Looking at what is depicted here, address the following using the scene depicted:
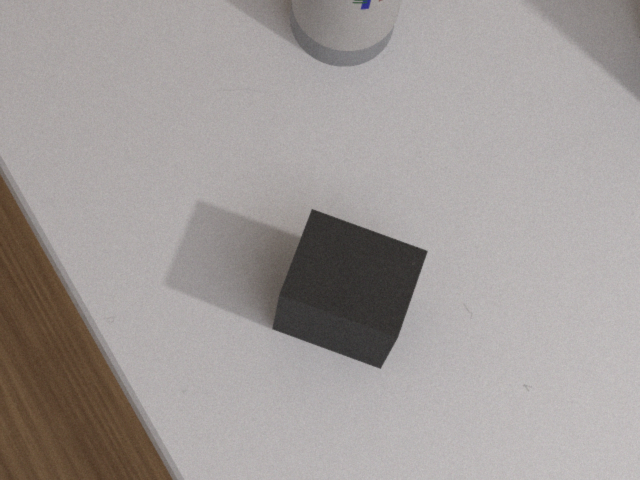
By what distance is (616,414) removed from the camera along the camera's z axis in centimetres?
53.9

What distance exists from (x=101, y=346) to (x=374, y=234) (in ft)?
0.388

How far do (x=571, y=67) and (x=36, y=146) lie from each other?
22.4 centimetres

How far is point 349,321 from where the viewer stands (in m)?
0.493

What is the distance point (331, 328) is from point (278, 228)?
6.0 cm

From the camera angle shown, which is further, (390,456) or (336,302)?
(390,456)

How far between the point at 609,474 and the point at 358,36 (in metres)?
0.196

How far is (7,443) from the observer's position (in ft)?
3.665

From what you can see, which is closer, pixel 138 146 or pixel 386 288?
pixel 386 288

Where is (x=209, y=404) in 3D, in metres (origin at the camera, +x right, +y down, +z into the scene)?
(-0.042, 0.062, 0.527)

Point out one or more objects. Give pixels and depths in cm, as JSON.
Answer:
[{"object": "block", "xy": [348, 289], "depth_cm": 49.5}]

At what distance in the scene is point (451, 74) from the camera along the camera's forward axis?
579 mm

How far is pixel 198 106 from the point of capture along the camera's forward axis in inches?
22.24

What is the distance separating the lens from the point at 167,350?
0.532 meters

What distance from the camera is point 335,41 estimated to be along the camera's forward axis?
55.5 cm

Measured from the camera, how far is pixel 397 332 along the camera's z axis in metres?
0.491

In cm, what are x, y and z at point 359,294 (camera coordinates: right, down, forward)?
(1.4, 1.9, 49.4)

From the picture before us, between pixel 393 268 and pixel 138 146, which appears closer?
pixel 393 268
